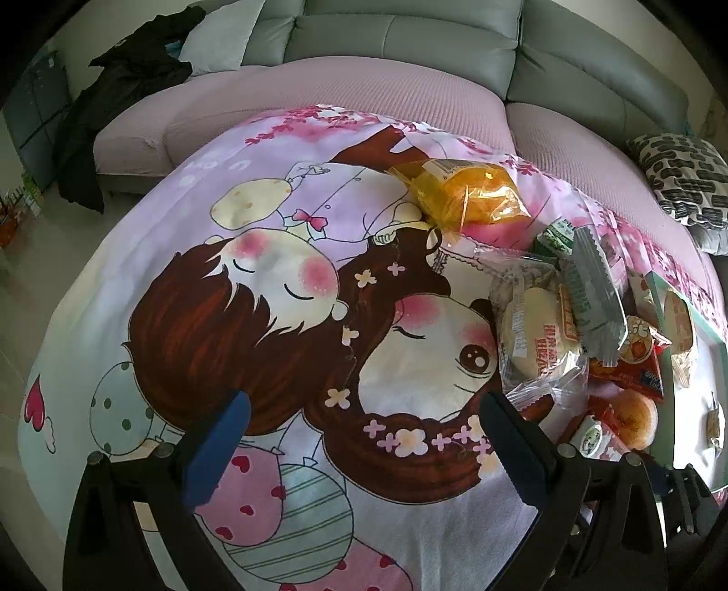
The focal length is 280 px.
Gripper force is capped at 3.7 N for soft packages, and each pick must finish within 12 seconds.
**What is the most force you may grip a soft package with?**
3.7 N

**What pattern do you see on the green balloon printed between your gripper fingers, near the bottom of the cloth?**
diagonal stripes

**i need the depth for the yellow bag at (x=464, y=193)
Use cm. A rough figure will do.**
Depth: 17 cm.

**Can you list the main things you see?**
packaged snacks, cartoon-print tablecloth, sofa, cushions, dark clothing, open box, gripper fingers

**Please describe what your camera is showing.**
Black gripper fingers reach over a table covered with a cartoon-print cloth, with packaged snacks and an open box on the right and a pink and grey-green sofa behind.

